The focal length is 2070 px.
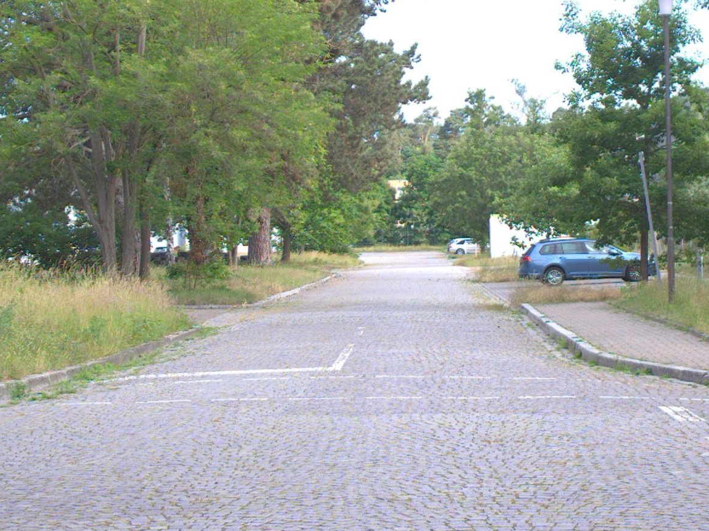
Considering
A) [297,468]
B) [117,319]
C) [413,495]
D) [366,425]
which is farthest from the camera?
[117,319]

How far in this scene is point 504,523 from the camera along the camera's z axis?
10.6 meters

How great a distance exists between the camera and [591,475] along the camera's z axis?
41.6ft

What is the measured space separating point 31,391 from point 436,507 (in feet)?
31.6

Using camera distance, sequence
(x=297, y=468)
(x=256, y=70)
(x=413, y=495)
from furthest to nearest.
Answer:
1. (x=256, y=70)
2. (x=297, y=468)
3. (x=413, y=495)

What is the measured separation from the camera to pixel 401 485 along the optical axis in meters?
12.2

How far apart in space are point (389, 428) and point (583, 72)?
31.8 m

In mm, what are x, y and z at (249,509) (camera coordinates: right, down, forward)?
(-568, 1311, 11199)

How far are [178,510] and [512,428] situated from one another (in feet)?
17.2

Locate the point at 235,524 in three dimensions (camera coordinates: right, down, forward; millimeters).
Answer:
(-613, 1323, 10686)

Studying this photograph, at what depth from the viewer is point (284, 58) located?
4788 centimetres

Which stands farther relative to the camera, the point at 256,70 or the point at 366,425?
the point at 256,70

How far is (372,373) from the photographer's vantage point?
22.8m

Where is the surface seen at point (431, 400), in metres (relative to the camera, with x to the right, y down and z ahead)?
(0.70, 1.23, 19.07)

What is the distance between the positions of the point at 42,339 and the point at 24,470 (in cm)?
1038

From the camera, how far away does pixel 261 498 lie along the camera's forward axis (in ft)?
38.9

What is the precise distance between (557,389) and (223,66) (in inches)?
1089

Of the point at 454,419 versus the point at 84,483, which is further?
the point at 454,419

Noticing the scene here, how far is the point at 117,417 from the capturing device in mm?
17591

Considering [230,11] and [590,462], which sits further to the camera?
[230,11]

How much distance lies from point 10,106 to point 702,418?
4390cm

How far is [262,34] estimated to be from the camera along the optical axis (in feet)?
155

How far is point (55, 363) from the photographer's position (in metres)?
22.8
